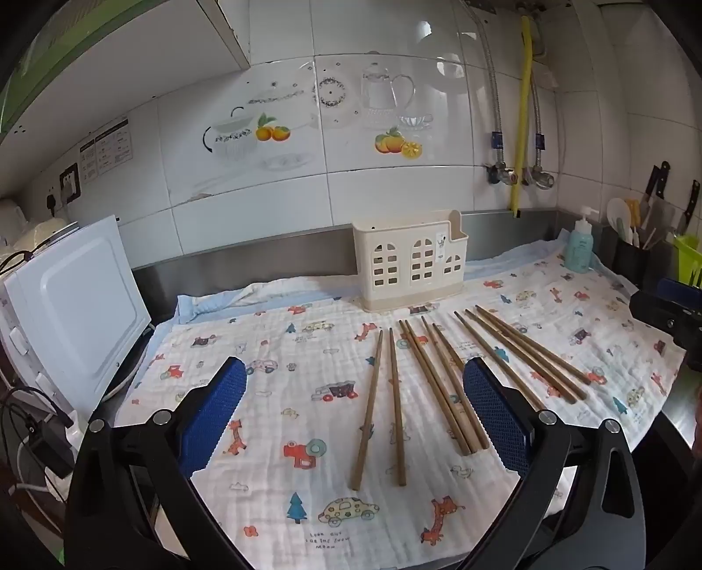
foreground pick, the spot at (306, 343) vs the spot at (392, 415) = spot at (392, 415)
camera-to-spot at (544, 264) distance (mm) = 541
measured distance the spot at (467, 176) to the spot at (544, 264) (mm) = 286
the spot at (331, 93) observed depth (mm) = 419
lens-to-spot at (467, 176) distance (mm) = 538
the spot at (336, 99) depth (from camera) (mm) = 426
